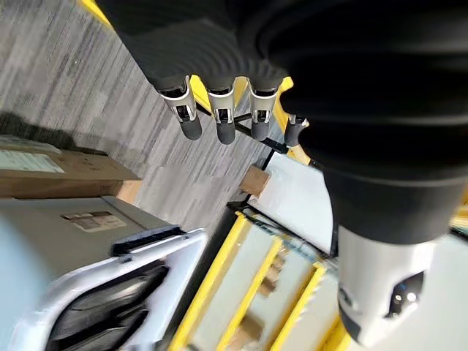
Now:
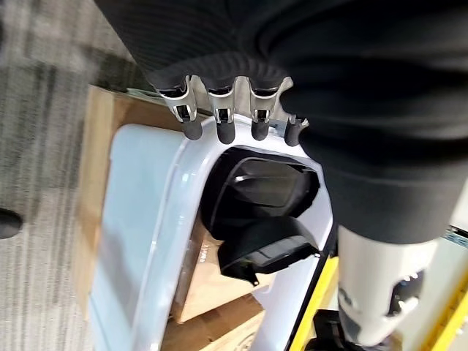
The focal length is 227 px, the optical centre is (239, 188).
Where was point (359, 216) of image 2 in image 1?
on the gripper
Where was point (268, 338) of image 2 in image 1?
out of view
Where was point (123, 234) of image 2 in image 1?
out of view
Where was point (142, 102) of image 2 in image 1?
[0, 174]
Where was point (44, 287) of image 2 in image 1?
out of view
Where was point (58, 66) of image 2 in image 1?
out of view
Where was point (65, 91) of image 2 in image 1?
out of view
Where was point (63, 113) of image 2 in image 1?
out of view
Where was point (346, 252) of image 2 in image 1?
on the gripper
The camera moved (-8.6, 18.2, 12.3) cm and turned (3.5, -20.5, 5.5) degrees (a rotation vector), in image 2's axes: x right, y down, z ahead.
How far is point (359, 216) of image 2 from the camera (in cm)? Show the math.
Same point in image 1: it moves with the camera, so can't triangulate
Estimated depth ≈ 6.2 cm
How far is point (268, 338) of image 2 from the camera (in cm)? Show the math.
Same point in image 1: out of view, so can't triangulate
Estimated depth ≈ 53.3 cm
